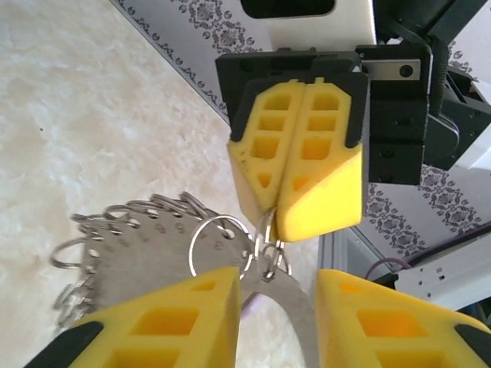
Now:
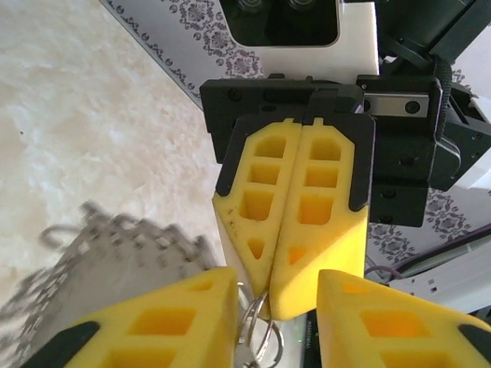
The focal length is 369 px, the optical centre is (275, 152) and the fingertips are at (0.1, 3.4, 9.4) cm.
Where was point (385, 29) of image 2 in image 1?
[384, 10]
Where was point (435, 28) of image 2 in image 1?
[432, 9]
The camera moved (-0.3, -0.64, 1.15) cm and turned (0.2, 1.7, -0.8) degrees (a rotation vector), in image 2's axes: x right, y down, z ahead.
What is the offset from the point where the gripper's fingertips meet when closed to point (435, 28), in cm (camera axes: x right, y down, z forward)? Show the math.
Match in image 1: (432, 9)
Lens distortion: small
Corrected for the turn = (432, 9) rotated by (-0.2, -1.7, 0.8) degrees = (421, 14)
Shift in x = 421 - 435 = -14 px
Pixels from centre = 421 - 275 = 146 px
Depth = (focal length × move right - pixels from centre × move ahead) / shift = (369 × (-0.3) - 146 × 1.15) / (-14) = (-110.7 - 167.9) / (-14) = -278.6 / (-14) = 19.9 cm
Right of the camera = (x - centre x) × depth / focal length = (435 - 275) × 19.9 / 369 = 8.6 cm
Down from the camera = (y - centre y) × depth / focal length = (28 - 152) × 19.9 / 369 = -6.7 cm
From the fingertips = (right, down, depth) - fingertips = (8.6, -6.7, 19.9) - (0.1, 3.4, 9.4) = (8.5, -10.1, 10.5) cm
Between the fingers? no
